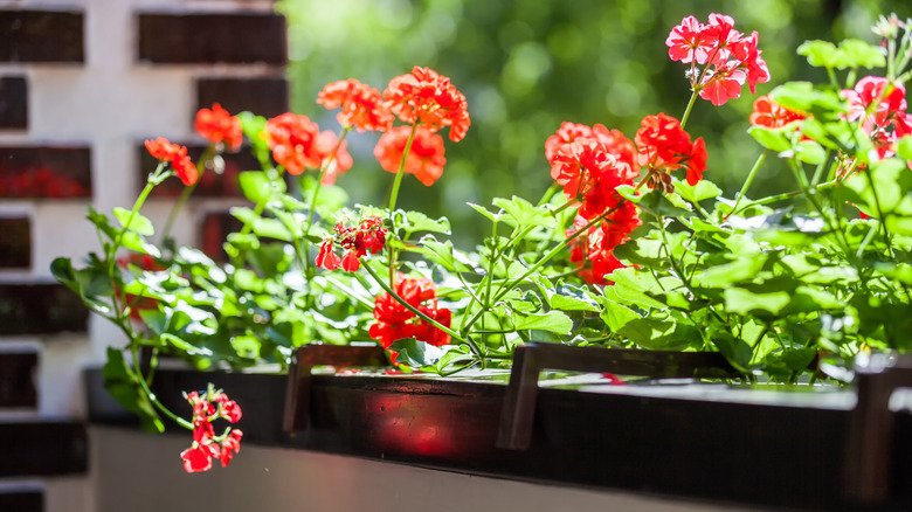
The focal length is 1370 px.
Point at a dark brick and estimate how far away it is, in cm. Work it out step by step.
Position in the image: (212, 39)
Opposite edges: (137, 39), (285, 39)
Span in pixels = 285 - 137 = 148 px
Actual span: about 20.3 cm
Depth = focal length * actual span / span in pixels = 1370 * 20.3 / 148 = 187.9 cm
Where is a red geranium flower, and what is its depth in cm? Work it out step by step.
Position in the image: (718, 57)
Opposite edges: (672, 28), (765, 82)
Span in pixels = sqrt((765 - 672)^2 + (82 - 28)^2) = 108 px
Actual span: about 10.2 cm
Depth = focal length * actual span / span in pixels = 1370 * 10.2 / 108 = 129.4 cm
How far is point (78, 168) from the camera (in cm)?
183.2
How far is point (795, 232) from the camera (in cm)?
109.7
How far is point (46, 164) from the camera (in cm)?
182.0
